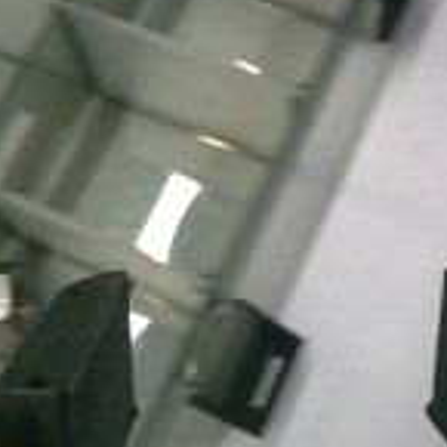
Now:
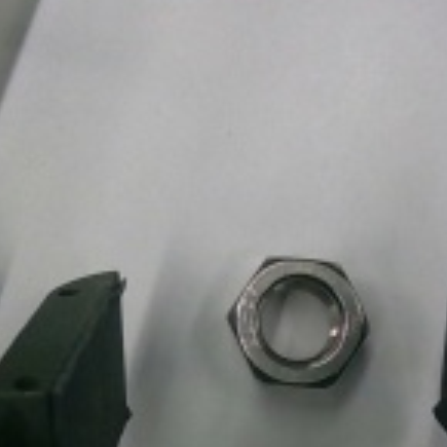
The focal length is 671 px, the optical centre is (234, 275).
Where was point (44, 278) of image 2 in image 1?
[345, 354]
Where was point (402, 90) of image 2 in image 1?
out of view
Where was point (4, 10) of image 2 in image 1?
[328, 167]
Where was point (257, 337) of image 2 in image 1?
out of view
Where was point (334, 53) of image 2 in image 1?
out of view
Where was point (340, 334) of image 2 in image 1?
out of view
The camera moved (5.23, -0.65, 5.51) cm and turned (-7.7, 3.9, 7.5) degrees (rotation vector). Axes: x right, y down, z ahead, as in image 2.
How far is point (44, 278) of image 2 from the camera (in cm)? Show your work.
Same point in image 1: (345, 354)
Lens distortion: small
With the camera's turn undone = (345, 354) rotated by (7.7, -3.9, -7.5) degrees = (301, 251)
Disparity in x = 301 - 44 = 257 px
Pixels from centre = 301 - 234 = 67 px
Depth = (focal length * move right - pixels from centre * move ahead) / disparity = (671 * 5.23 - 67 * 5.51) / 257 = (3509.33 - 369.17) / 257 = 3140.16 / 257 = 12.2 cm
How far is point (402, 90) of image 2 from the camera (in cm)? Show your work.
Same point in image 1: out of view, so can't triangulate
Depth by eye ≈ 12.6 cm
